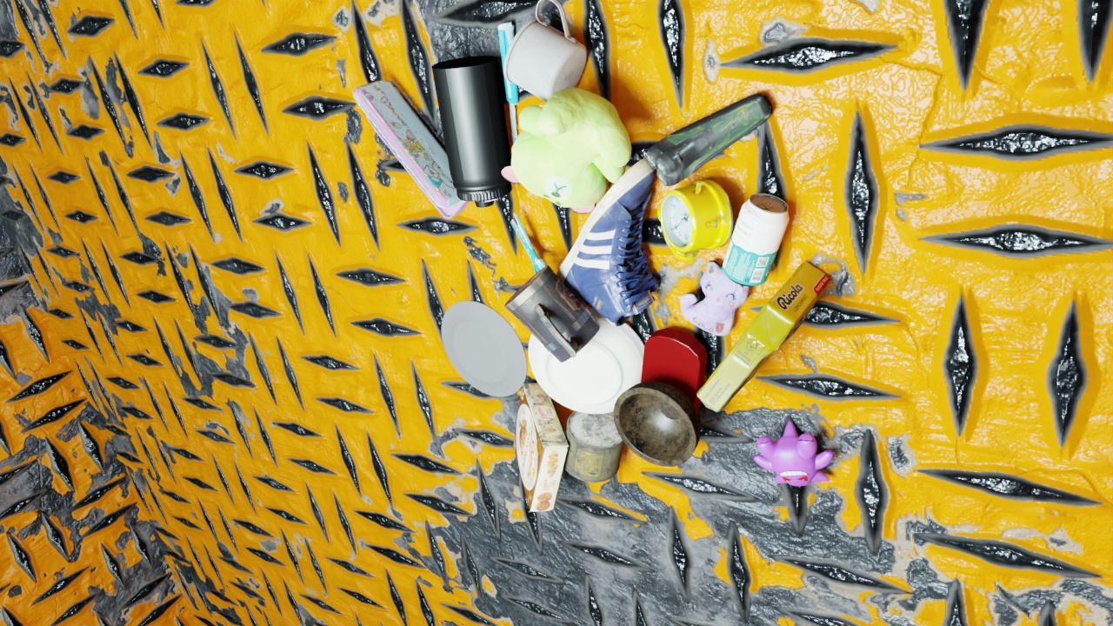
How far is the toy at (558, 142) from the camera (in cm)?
97.8
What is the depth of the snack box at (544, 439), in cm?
125.6
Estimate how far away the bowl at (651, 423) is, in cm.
106.7
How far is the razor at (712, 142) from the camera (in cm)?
90.1
